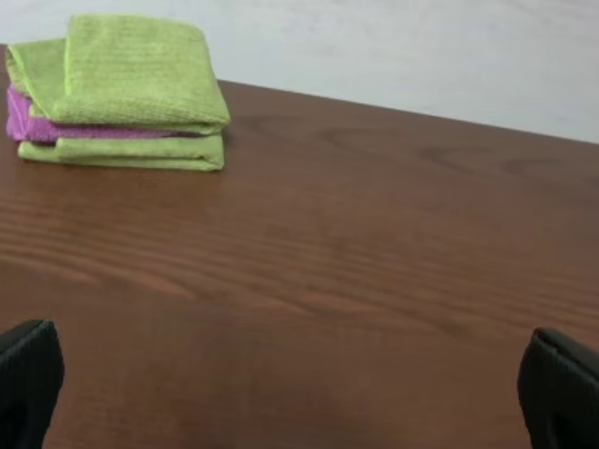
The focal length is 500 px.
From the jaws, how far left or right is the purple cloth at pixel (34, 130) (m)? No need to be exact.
Left by 0.19 m
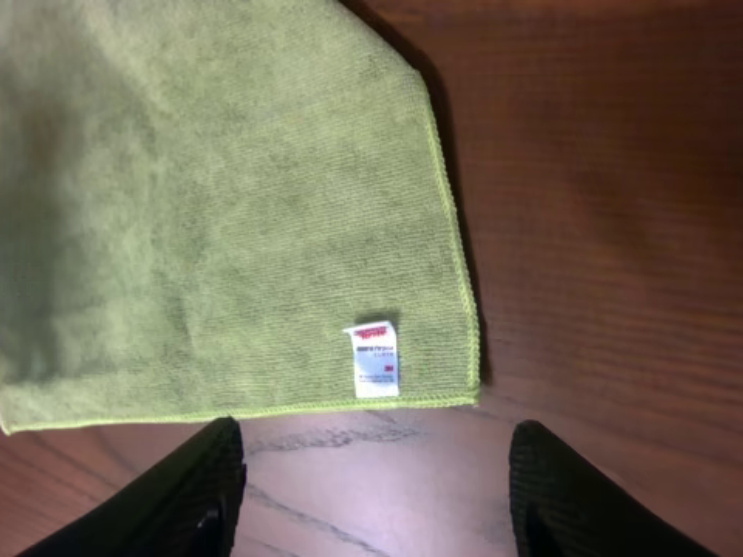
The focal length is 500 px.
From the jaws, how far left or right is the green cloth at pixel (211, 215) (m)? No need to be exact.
Left by 0.08 m
